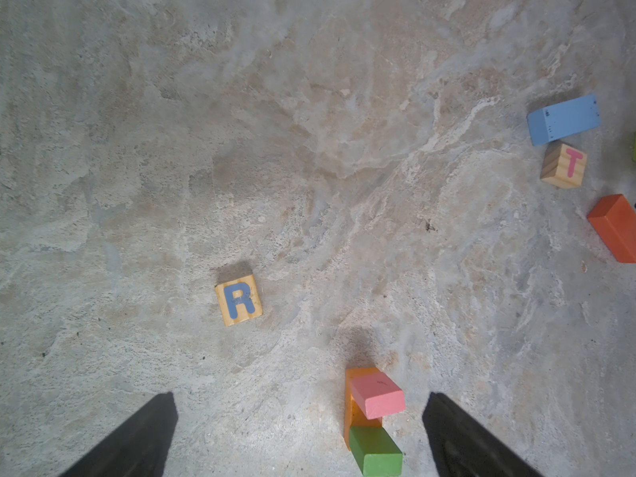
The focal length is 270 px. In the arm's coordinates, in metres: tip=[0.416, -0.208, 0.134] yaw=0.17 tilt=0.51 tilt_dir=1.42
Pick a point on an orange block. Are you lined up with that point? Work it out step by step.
Orange block: at (365, 371)
Spot straight below the gripper: (271, 322)
Error right in the image ≈ 0.077 m
Error up in the image ≈ -0.040 m
Image right, in the arm's axes = (cos(yaw), sin(yaw)) = (cos(0.17), sin(0.17)) = (0.986, 0.169)
Image up, in the arm's axes = (-sin(yaw), cos(yaw)) = (-0.169, 0.986)
Move = error right * image right + error up * image up = 0.077 * (0.986, 0.169) + (-0.040) * (-0.169, 0.986) = (0.083, -0.026) m
Target = tip + move = (0.416, -0.208) + (0.083, -0.026) = (0.499, -0.234) m
Distance to move = sqrt(0.083^2 + (-0.026)^2) = 0.087 m
Lined up (within 0.02 m)? 0.087 >= 0.02, so no
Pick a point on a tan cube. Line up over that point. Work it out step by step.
Tan cube: at (563, 167)
Spot straight below the gripper: (271, 322)
Error right in the image ≈ 0.270 m
Error up in the image ≈ 0.126 m
Image right, in the arm's axes = (cos(yaw), sin(yaw)) = (cos(0.17), sin(0.17)) = (0.986, 0.169)
Image up, in the arm's axes = (-sin(yaw), cos(yaw)) = (-0.169, 0.986)
Move = error right * image right + error up * image up = 0.270 * (0.986, 0.169) + 0.126 * (-0.169, 0.986) = (0.245, 0.170) m
Target = tip + move = (0.416, -0.208) + (0.245, 0.170) = (0.661, -0.038) m
Distance to move = sqrt(0.245^2 + 0.170^2) = 0.298 m
Lined up already (within 0.02 m)? 0.298 >= 0.02, so no
